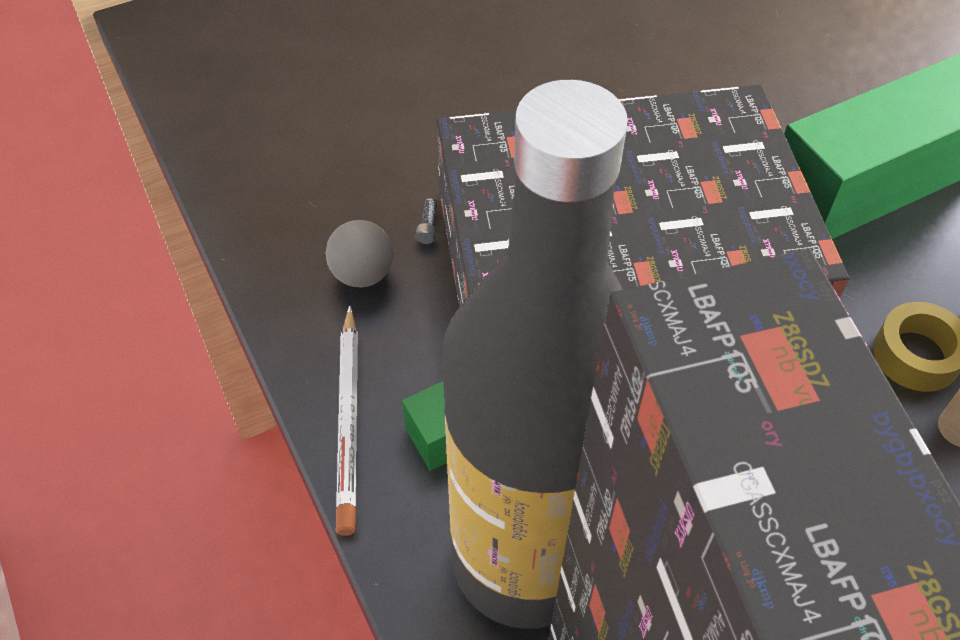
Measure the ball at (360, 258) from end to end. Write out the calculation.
Physical span ≈ 3.8 cm
Endpoints: (360, 220), (360, 286)
Span in pixels = 286 - 220 = 66 px
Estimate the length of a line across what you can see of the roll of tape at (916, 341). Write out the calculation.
Physical span ≈ 5.2 cm
Endpoints: (916, 302), (916, 390)
Span in pixels = 390 - 302 = 88 px
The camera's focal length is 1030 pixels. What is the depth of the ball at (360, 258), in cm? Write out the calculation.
Depth = focal length · physical span / span in pixels = 1030 · 3.8 / 66 = 59.3 cm
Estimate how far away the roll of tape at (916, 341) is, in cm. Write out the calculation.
Depth = focal length · physical span / span in pixels = 1030 · 5.2 / 88 = 60.9 cm
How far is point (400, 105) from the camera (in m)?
0.71
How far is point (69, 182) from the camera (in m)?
1.56
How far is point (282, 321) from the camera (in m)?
0.61
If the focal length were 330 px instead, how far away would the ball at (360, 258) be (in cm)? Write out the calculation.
Depth = focal length · physical span / span in pixels = 330 · 3.8 / 66 = 19.0 cm
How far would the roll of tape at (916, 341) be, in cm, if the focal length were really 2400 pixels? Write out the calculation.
Depth = focal length · physical span / span in pixels = 2400 · 5.2 / 88 = 141.8 cm
